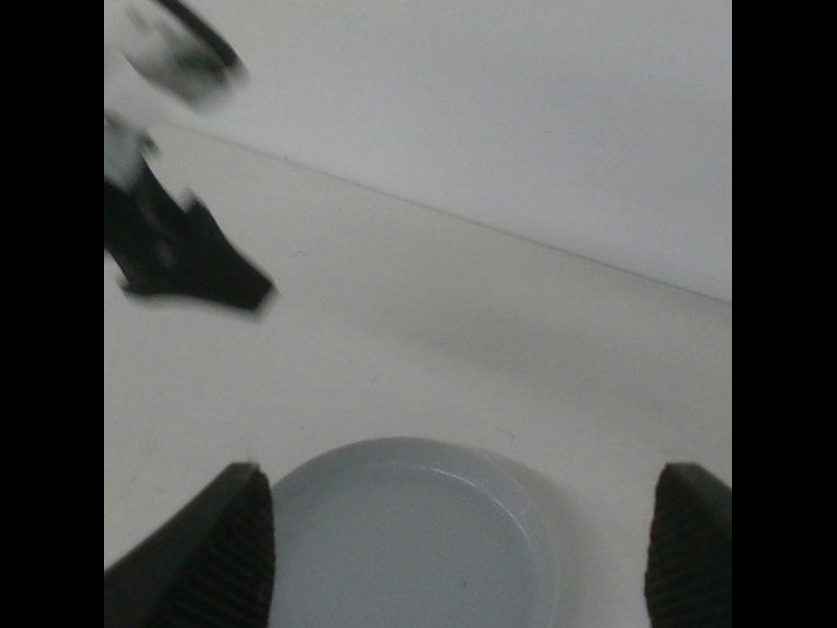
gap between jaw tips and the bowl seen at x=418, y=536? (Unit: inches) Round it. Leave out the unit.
16
